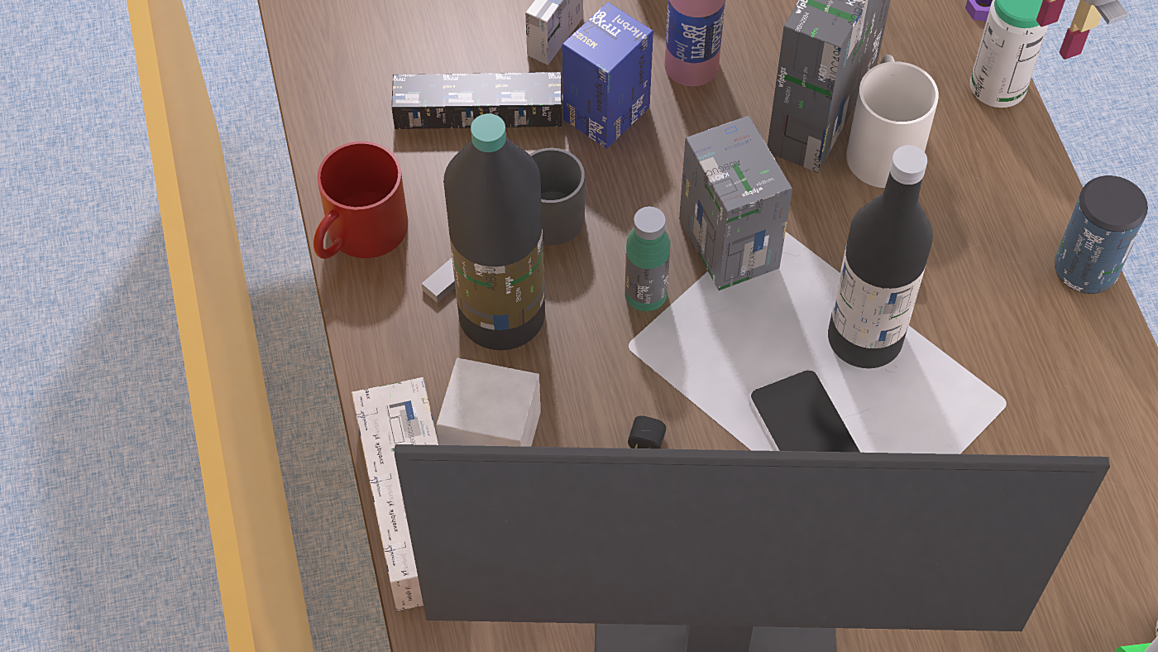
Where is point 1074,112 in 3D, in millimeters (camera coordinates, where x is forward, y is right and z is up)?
(2806, 743, 320)

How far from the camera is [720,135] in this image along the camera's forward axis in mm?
1833

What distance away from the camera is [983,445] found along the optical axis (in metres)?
1.820

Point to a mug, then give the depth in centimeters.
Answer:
(891, 102), 197.4 centimeters

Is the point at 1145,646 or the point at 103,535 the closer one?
the point at 1145,646

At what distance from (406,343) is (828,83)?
0.494 m

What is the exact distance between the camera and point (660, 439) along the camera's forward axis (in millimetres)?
1798

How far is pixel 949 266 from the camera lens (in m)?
1.925

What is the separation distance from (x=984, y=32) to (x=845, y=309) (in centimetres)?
37.5

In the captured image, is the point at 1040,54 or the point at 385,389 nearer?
the point at 385,389

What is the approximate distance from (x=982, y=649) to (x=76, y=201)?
1.572 meters

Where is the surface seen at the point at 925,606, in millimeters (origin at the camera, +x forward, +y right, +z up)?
(1550, 287, -232)

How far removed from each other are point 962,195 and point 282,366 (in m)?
1.037

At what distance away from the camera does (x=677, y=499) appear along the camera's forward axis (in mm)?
1385

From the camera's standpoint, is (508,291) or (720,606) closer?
(720,606)

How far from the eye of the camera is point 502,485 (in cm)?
137.1

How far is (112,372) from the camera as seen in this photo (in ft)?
8.468

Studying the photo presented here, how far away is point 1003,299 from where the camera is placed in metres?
1.905
